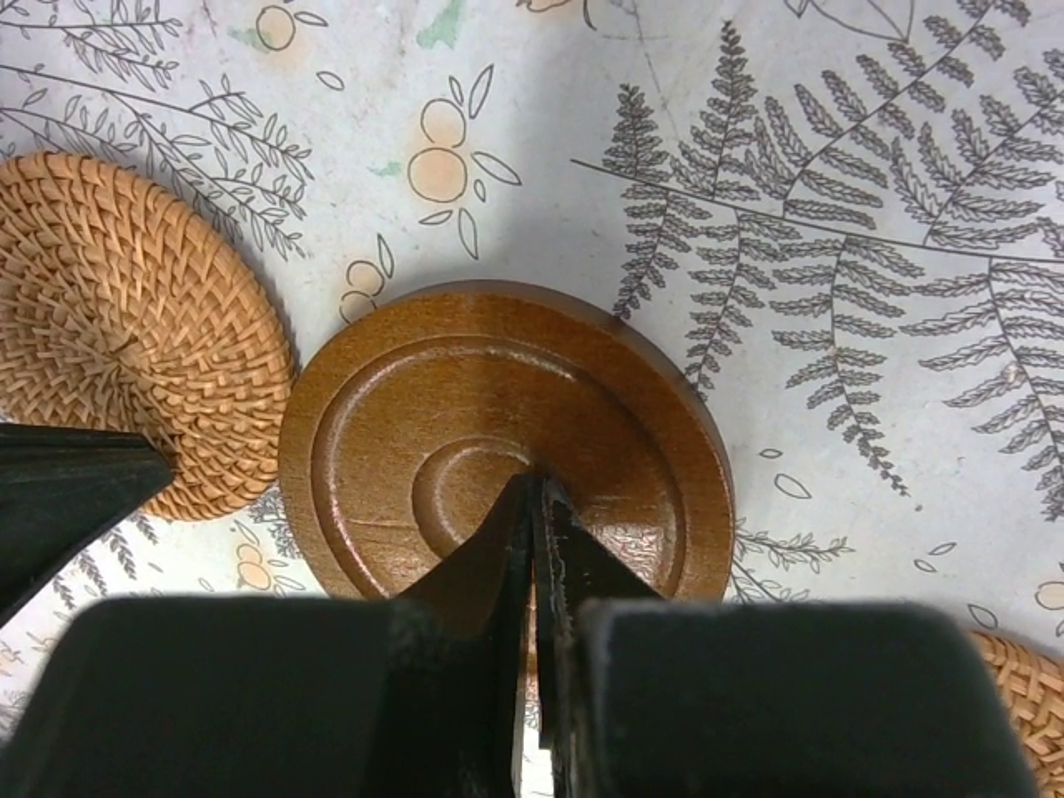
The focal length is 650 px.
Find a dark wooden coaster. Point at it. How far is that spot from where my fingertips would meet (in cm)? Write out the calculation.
Where the fingertips would meet: at (534, 488), depth ~ 14.9 cm
Dark wooden coaster: at (499, 436), depth ~ 14.4 cm
Forward = object depth - fingertip depth = 14.4 - 14.9 = -0.5 cm
Right of the fingertips ~ -0.8 cm
Down from the fingertips ~ -1.2 cm
Distance = sqrt(forward**2 + right**2 + down**2) = sqrt((-0.5)**2 + (-0.8)**2 + (-1.2)**2) = 1.5 cm
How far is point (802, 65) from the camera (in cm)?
11.0
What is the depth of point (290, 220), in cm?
14.5
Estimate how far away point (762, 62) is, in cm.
11.1
